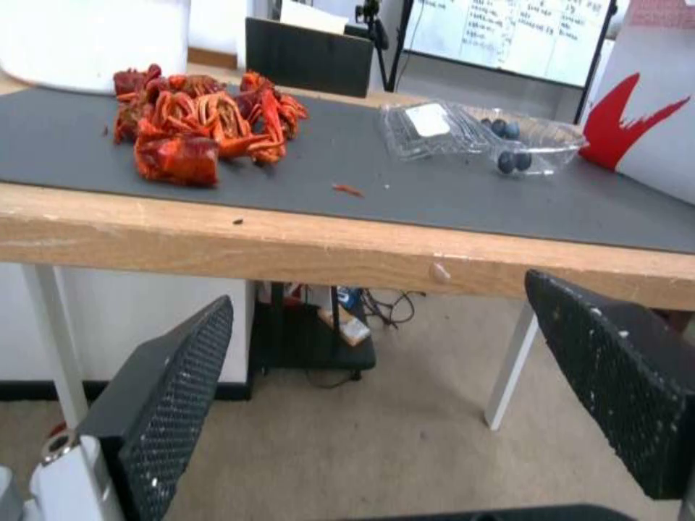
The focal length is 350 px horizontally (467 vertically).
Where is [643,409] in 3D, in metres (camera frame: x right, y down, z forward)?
(0.061, 0.022, 0.071)

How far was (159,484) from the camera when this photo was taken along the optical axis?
0.249ft

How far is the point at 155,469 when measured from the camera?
0.245 ft

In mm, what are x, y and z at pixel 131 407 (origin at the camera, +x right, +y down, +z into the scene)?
(-45, 23, 73)

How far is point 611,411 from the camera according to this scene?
0.08 meters

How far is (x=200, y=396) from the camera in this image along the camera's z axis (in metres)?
0.10

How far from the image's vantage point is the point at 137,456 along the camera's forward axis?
0.07 metres

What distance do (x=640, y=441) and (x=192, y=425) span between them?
4.07 inches

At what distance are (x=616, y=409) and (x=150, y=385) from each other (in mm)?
106

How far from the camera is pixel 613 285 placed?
243mm

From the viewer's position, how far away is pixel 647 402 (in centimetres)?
7.0

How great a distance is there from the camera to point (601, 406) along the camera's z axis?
3.30 inches

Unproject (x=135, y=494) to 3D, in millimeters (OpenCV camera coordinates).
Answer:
(-41, 34, 68)

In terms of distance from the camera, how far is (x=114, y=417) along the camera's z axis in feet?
0.23
